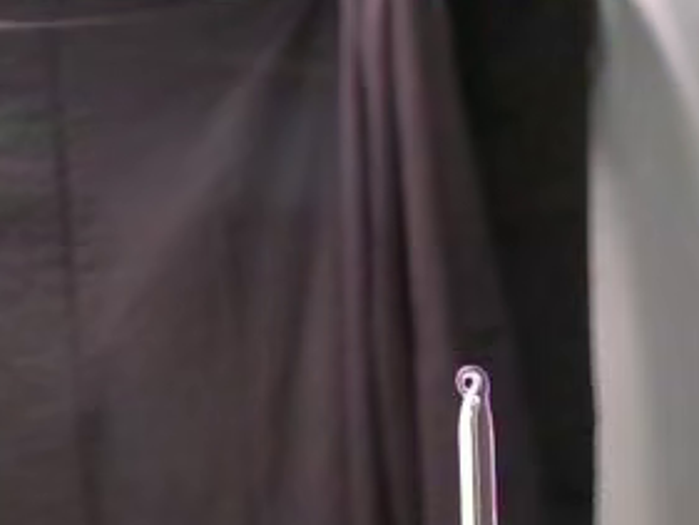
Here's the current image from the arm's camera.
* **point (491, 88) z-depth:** 1.31 metres
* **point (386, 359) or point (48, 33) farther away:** Point (48, 33)
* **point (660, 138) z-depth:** 1.22 metres
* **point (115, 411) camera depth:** 1.21 metres
